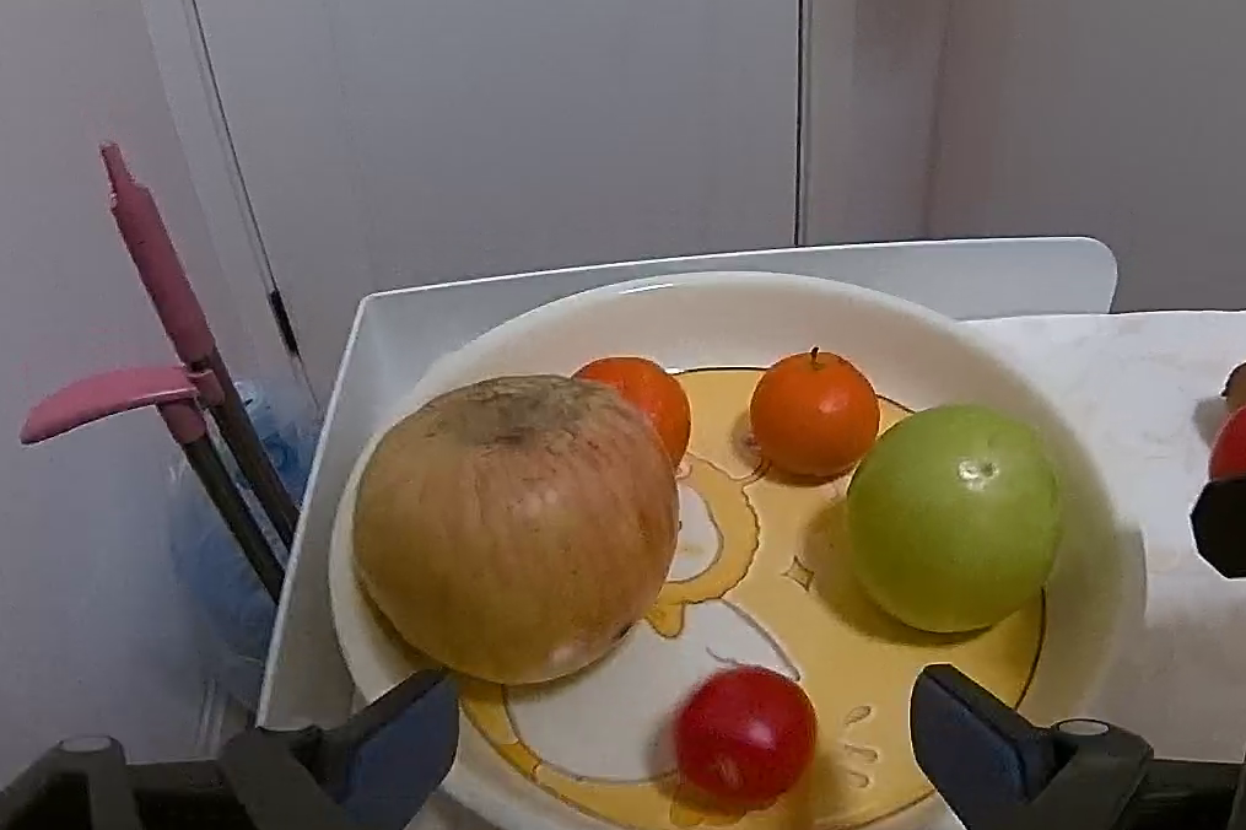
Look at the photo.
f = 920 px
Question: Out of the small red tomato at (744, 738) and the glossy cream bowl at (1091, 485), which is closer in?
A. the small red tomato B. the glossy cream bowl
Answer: A.

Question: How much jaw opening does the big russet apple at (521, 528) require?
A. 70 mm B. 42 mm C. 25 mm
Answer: A.

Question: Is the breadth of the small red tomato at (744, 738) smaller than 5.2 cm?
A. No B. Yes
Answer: B.

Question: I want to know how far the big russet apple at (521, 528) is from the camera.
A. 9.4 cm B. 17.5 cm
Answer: B.

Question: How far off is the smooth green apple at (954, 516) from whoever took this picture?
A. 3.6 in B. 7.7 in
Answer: B.

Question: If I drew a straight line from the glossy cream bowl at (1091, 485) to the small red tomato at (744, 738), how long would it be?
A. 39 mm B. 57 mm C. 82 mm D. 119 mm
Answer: D.

